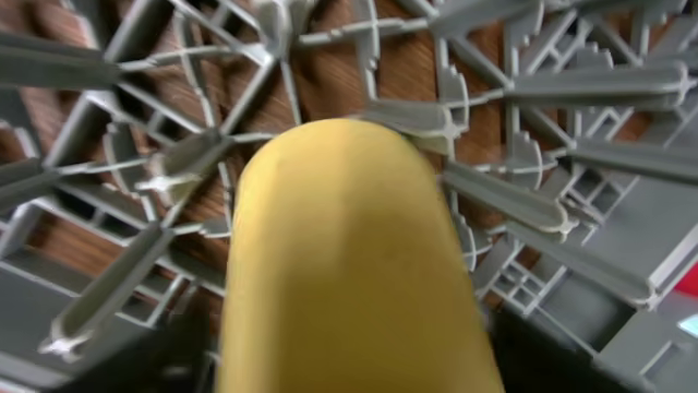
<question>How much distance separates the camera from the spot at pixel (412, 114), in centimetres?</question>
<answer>The depth is 10.8 cm.</answer>
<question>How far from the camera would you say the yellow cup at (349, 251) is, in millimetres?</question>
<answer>The depth is 76 mm.</answer>
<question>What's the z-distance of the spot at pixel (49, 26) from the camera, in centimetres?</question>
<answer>It's roughly 14.6 cm from the lens.</answer>
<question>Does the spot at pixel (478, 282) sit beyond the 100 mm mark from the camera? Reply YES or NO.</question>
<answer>YES</answer>
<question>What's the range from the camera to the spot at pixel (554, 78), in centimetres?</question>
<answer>I'd estimate 15.1 cm.</answer>
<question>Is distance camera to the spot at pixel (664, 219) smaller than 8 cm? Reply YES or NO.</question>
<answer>NO</answer>
